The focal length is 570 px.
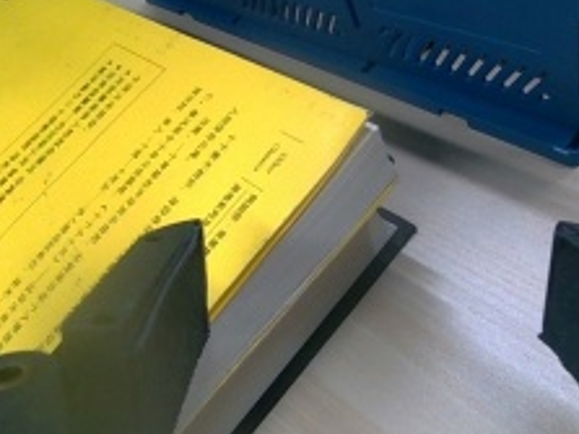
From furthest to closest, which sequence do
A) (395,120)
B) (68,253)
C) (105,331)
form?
(395,120)
(68,253)
(105,331)

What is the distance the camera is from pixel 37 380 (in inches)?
2.52

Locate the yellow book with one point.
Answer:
(11, 157)

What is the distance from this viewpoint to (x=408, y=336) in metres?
0.153

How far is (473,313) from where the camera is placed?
0.149 m

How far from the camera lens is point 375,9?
0.594 feet

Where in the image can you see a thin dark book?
(323,289)

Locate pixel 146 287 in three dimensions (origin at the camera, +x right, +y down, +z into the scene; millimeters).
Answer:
(-19, 10, 78)

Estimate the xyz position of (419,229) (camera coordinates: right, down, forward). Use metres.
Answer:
(0.040, 0.004, 0.170)

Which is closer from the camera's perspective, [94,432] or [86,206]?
[94,432]

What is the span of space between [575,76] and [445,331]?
7.5cm

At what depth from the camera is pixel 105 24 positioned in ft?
0.671

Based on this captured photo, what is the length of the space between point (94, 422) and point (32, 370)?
11mm

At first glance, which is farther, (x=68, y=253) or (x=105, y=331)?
(x=68, y=253)

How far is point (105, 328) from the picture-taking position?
7.0cm

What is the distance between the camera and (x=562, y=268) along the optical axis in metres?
0.091

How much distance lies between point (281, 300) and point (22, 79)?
0.446 ft

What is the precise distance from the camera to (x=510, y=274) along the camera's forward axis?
0.151 metres

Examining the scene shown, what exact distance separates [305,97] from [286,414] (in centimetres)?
8.5
